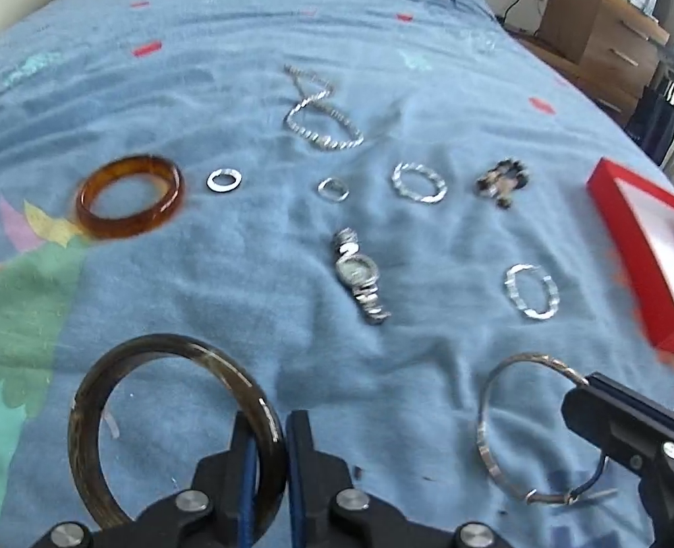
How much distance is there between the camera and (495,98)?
47.1cm

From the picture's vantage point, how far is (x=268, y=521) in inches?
3.61

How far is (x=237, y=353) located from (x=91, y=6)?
3.044ft

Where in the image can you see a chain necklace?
(321, 126)

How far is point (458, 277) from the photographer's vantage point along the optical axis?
0.780ft

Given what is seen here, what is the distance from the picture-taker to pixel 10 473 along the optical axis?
12.1 cm

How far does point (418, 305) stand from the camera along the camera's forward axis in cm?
22.2

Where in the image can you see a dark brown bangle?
[120,387]

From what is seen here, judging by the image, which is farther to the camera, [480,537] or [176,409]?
[176,409]

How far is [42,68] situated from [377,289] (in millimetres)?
509

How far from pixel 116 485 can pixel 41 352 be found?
82 mm

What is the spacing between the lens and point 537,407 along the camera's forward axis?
0.193m

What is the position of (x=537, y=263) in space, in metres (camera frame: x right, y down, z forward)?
(0.140, -0.010, 0.258)

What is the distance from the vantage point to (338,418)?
17.6 cm

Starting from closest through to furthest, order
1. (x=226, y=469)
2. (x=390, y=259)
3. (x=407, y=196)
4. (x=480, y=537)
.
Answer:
(x=480, y=537) → (x=226, y=469) → (x=390, y=259) → (x=407, y=196)

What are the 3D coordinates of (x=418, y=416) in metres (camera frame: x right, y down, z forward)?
(0.041, 0.066, 0.182)

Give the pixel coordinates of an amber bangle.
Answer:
(130, 196)

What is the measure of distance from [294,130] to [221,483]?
278 mm

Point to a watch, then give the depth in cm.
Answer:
[361,275], 22.9 cm

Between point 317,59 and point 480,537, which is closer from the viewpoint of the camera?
point 480,537

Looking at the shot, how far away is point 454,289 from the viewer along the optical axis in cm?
23.2
